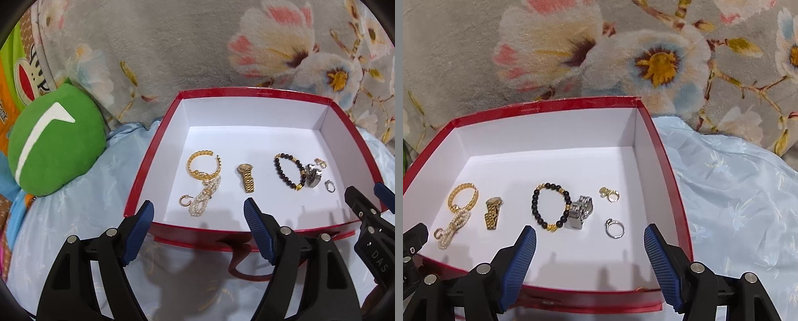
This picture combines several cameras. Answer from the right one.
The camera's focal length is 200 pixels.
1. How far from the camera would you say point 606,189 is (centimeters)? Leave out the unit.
25.8
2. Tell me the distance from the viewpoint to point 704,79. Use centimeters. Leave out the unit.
28.5
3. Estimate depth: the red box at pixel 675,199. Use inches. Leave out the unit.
5.6
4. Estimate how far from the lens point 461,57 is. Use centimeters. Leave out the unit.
24.3
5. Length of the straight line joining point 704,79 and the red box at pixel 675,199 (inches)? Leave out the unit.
9.9
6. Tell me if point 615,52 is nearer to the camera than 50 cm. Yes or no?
Yes
